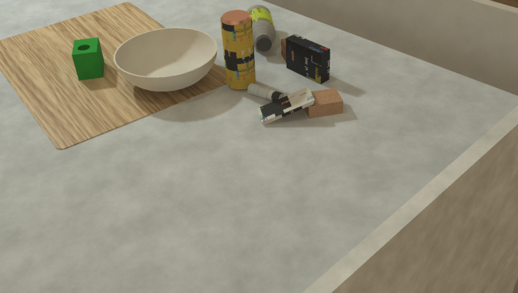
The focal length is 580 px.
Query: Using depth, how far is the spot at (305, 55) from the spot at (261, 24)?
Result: 0.141 m.
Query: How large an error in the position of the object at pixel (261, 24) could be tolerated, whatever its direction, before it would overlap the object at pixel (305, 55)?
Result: 0.051 m.
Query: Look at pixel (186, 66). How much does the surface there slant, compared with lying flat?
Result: 9 deg.
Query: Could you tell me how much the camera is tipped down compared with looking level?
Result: 38 deg.
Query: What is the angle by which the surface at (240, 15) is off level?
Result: 0 deg.
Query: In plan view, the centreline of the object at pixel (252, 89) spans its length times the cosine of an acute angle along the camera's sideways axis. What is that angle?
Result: 35 deg.
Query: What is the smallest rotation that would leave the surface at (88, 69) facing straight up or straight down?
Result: 90 deg.
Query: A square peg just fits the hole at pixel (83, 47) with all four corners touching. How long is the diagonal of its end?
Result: 0.023 m.
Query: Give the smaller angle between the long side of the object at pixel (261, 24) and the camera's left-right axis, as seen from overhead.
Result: 84 deg.
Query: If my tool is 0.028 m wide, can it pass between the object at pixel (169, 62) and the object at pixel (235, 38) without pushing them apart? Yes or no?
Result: No.
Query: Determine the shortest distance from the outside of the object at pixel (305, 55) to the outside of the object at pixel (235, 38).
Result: 0.072 m.
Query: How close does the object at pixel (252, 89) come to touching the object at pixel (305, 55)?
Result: 0.080 m.
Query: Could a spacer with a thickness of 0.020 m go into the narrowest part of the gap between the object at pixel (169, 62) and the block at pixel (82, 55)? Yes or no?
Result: Yes.
